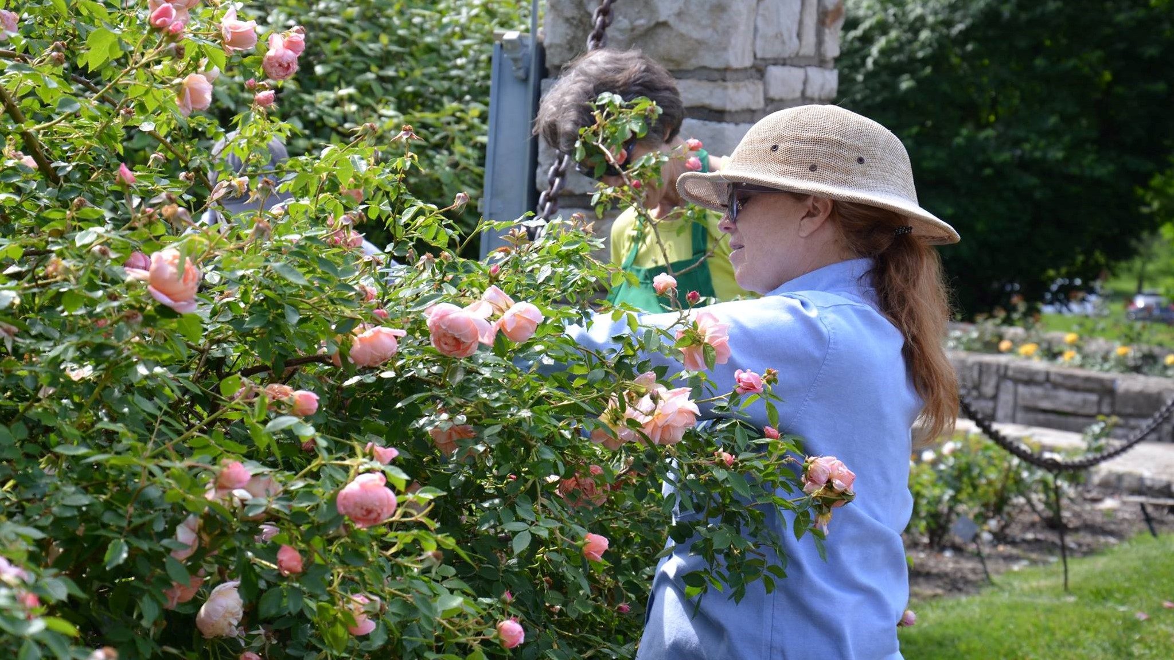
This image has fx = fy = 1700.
How long is the straw sun hat at x=822, y=164 physically?
Options: 0.10 metres | 0.05 metres | 0.34 metres | 0.18 metres
0.34 metres
Is the breadth of the woman in blue shirt at x=829, y=374 smaller than 0.21 metres?
Options: Yes | No
No
What's the depth of the straw sun hat at x=822, y=164 in this frame?
Options: 2.03 metres | 1.08 metres
2.03 metres
what's the real distance the straw sun hat at x=822, y=164 to the woman in blue shirt at x=829, y=374
Options: 0.72 metres | 0.27 metres | 0.44 metres | 1.18 metres
0.27 metres
